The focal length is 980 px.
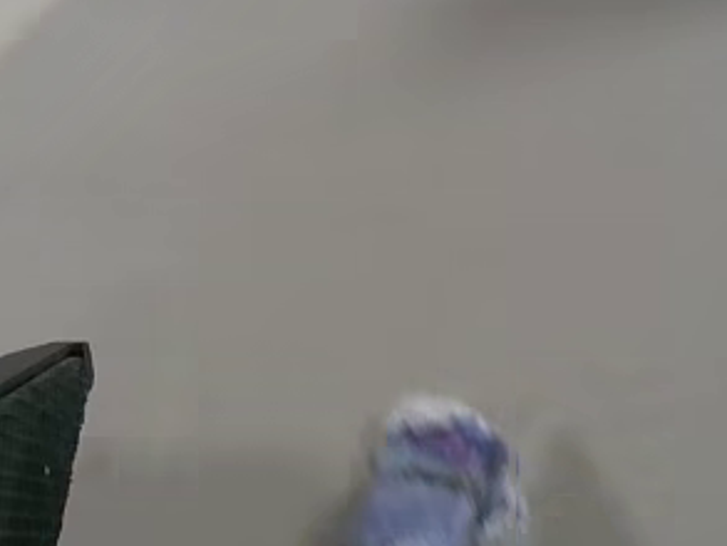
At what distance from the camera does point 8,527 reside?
79 mm

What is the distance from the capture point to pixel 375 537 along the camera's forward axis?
0.431ft

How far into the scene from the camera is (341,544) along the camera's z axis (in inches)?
5.34

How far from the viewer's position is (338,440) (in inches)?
5.79

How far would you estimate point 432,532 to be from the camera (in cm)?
13.2

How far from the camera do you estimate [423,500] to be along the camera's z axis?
0.446 ft

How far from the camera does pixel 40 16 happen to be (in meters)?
0.256

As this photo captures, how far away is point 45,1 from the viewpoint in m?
0.260
